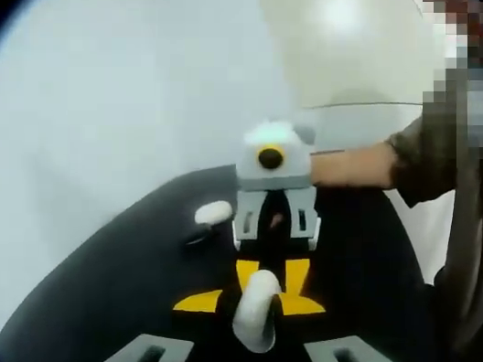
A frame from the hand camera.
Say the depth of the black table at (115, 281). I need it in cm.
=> 22.4 cm
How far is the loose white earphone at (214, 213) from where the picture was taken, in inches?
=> 11.9 in
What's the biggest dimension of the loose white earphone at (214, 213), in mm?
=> 63 mm
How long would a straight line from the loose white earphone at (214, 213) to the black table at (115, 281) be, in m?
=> 0.195 m
